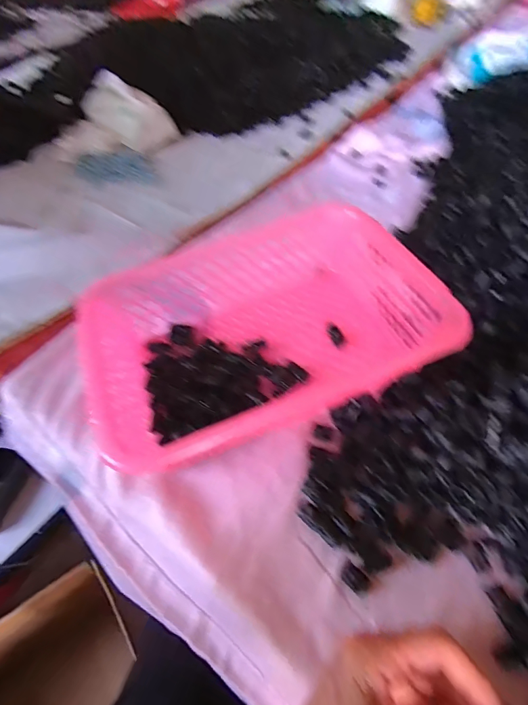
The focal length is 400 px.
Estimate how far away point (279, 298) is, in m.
0.351
